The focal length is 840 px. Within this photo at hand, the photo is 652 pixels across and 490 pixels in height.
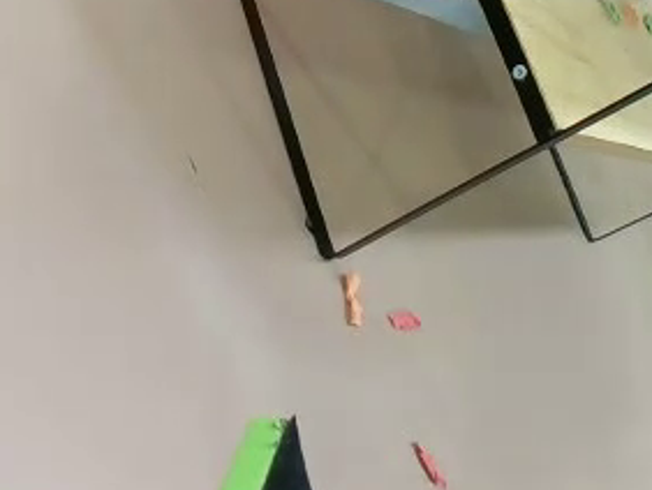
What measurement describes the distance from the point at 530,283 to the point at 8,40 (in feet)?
1.466

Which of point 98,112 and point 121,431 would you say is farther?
point 98,112

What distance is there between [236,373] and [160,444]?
6.2 centimetres

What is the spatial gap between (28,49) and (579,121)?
0.910 feet

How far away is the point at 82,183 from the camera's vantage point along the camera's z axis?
37.6 cm

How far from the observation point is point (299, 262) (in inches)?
18.39

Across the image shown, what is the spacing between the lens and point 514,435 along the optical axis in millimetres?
553

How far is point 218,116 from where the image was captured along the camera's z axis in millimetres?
465

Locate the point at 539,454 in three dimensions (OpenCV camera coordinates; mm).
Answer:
(148, 150, 567)

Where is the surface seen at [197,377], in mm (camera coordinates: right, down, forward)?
(-60, 61, 383)

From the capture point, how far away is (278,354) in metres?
0.428

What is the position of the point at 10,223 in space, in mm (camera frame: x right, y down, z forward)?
(-135, -8, 341)

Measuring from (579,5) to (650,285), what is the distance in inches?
18.40

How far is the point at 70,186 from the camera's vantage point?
1.217 feet

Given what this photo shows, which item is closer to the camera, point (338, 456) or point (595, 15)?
point (338, 456)

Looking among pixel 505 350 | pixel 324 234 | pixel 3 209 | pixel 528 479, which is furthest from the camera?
pixel 505 350

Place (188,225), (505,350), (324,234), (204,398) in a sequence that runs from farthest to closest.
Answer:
(505,350) → (324,234) → (188,225) → (204,398)

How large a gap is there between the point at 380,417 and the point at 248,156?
6.47 inches

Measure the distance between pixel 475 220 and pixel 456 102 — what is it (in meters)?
0.118

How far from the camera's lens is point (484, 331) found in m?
0.579

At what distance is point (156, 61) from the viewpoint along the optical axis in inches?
17.48

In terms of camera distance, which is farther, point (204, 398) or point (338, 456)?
point (338, 456)

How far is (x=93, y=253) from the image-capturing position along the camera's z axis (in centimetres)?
36.8
